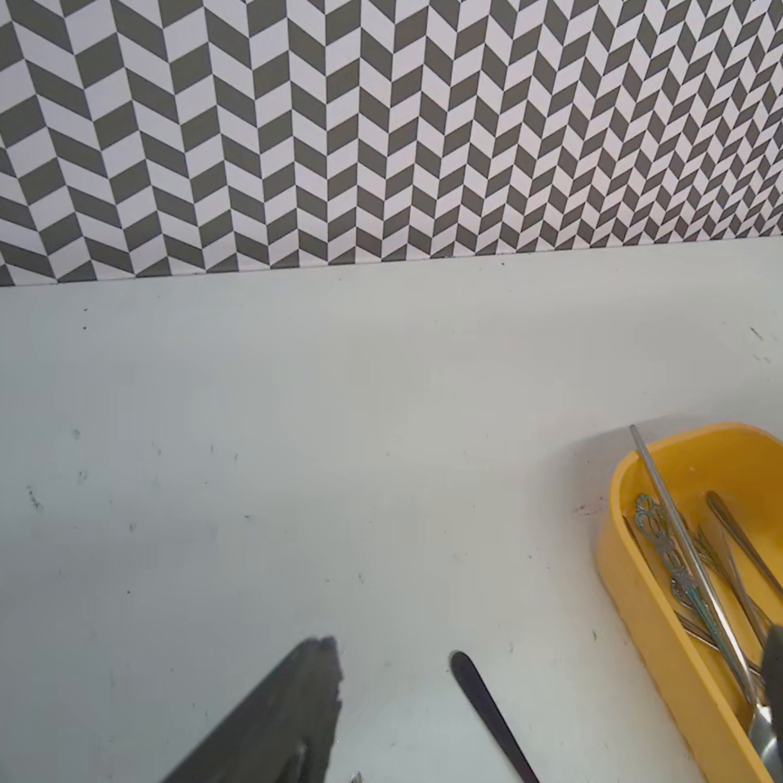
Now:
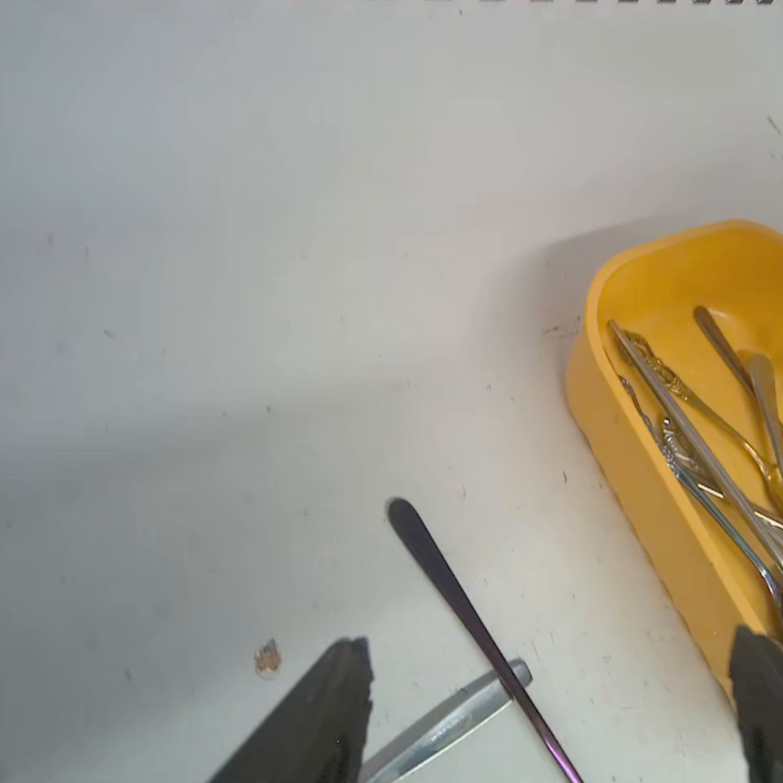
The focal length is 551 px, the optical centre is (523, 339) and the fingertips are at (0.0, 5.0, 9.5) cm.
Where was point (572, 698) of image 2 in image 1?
out of view
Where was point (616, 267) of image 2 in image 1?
[634, 460]
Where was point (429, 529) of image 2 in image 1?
[483, 680]
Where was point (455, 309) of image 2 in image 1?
[497, 493]
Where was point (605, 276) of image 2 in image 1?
[625, 467]
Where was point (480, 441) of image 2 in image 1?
[524, 603]
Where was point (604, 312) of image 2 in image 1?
[625, 494]
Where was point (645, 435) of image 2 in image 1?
[661, 596]
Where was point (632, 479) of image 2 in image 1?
[653, 639]
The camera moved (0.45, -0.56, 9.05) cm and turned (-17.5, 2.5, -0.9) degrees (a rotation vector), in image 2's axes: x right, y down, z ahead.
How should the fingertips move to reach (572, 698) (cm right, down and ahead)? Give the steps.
Same point in image 1: out of view, so can't triangulate
Estimated depth: about 23.8 cm
Right of the camera: about 2.0 cm
Down from the camera: about 14.5 cm
From the fingertips = (right, down, depth) - fingertips = (2.0, 14.5, 23.8) - (0.0, 5.0, 9.5) = (2.0, 9.5, 14.3) cm
Would the fingertips close on that exact spot? no
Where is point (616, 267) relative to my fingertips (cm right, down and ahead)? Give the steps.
Same point in image 1: (634, 460)
Lens distortion: small, but non-square pixels can throw off triangulation
Estimated depth: about 28.6 cm
Right of the camera: about 4.8 cm
Down from the camera: about -3.5 cm
From the fingertips = (right, down, depth) - fingertips = (4.8, -3.5, 28.6) - (0.0, 5.0, 9.5) = (4.8, -8.5, 19.1) cm
Would the fingertips close on that exact spot? no
